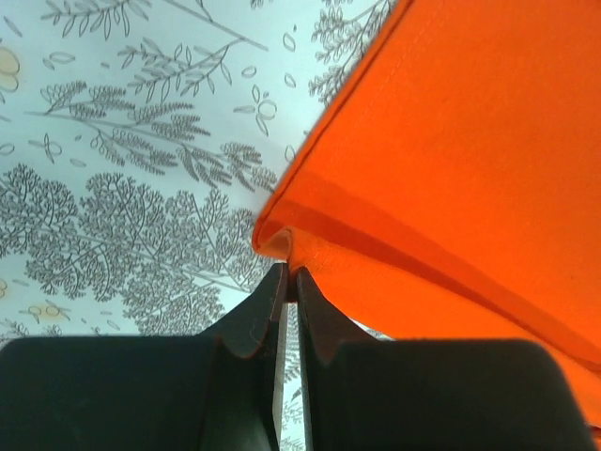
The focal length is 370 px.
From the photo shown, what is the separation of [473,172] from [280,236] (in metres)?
0.107

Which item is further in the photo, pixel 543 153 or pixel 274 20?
pixel 543 153

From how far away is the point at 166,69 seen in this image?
0.504 ft

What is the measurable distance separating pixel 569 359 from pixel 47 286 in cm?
37.0

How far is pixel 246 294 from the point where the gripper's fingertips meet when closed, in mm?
75

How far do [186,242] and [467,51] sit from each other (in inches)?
6.41

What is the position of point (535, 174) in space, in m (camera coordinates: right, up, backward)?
(0.132, 0.030, -0.198)

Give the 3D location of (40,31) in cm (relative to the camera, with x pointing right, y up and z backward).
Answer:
(-9.8, 7.7, -14.2)

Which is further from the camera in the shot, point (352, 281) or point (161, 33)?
point (352, 281)

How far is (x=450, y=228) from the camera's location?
0.210m

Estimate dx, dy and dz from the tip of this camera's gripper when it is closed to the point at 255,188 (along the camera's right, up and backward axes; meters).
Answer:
(-0.017, 0.038, -0.035)

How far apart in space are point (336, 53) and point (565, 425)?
159 mm

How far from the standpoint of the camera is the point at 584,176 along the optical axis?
20.3 cm

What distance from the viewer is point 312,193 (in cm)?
18.8

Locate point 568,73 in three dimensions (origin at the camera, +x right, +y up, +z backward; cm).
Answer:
(13.1, 7.4, -17.3)

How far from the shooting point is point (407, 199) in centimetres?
19.7

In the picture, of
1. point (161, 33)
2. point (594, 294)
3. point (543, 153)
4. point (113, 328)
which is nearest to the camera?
point (161, 33)

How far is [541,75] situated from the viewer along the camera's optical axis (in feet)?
0.563

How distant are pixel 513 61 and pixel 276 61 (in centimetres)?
10.8

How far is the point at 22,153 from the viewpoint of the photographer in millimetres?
163

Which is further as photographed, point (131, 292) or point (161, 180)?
point (131, 292)

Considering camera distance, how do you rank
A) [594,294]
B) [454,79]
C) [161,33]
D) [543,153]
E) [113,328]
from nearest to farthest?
[161,33]
[454,79]
[543,153]
[113,328]
[594,294]

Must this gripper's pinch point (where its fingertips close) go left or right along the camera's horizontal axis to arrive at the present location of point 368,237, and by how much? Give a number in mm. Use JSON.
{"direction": "right", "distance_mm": 44}

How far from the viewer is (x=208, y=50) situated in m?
0.152

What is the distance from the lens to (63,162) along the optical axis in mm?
167

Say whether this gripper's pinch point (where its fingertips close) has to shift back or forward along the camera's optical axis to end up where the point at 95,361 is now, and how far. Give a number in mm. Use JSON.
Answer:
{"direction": "back", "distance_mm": 117}

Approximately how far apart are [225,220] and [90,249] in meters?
0.072
